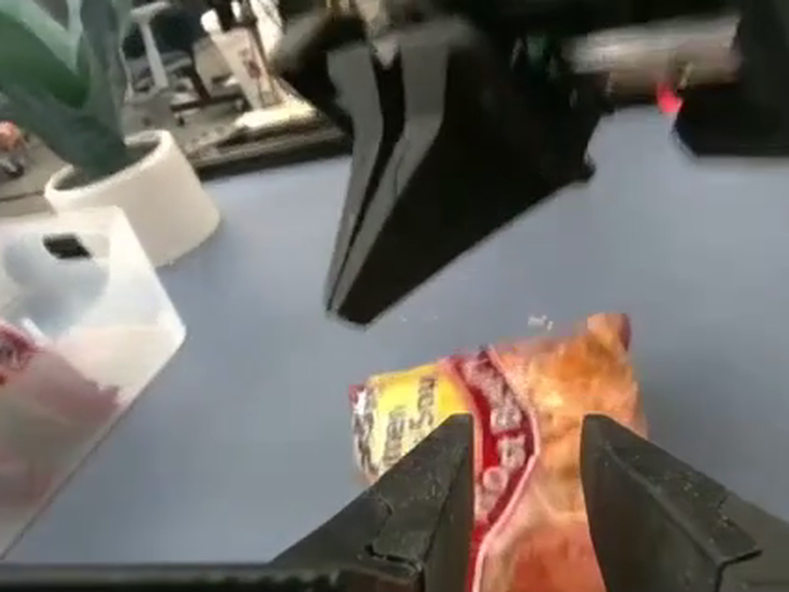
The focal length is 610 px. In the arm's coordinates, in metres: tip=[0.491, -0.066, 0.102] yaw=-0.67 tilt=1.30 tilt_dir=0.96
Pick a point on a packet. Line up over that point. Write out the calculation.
Packet: pixel (513, 413)
Going straight down, the gripper lands at: (567, 590)
Gap right in the picture ≈ -0.007 m
Gap up in the picture ≈ 0.042 m
Picture right, in the arm's axes = (cos(yaw), sin(yaw)) = (cos(-0.67), sin(-0.67)) = (0.784, -0.621)
Picture up, in the arm's axes = (-sin(yaw), cos(yaw)) = (0.621, 0.784)
Move = gap right * picture right + gap up * picture up = -0.007 * (0.784, -0.621) + 0.042 * (0.621, 0.784) = (0.021, 0.037) m
Target = tip + move = (0.491, -0.066) + (0.021, 0.037) = (0.512, -0.029) m
Distance to move = sqrt(0.021^2 + 0.037^2) = 0.043 m
Lined up to begin with (within 0.02 m)? 0.043 >= 0.02, so no
